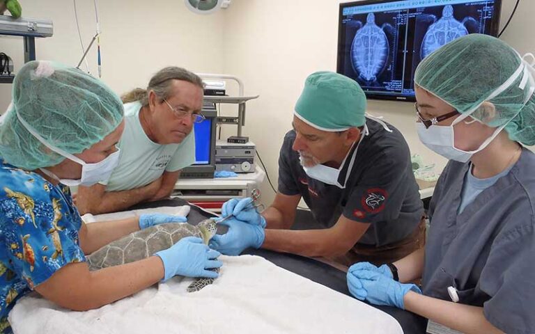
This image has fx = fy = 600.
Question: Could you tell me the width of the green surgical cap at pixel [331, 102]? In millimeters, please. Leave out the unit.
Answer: 194

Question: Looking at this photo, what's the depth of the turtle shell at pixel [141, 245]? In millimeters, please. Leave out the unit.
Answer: 1502

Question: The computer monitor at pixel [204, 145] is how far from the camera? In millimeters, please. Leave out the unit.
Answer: 2848

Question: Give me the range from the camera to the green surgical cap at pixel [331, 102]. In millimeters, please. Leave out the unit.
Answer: 1722

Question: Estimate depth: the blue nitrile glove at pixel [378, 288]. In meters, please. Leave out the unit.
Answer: 1.448

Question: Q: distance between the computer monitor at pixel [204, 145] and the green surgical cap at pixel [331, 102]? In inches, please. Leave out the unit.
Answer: 48.4

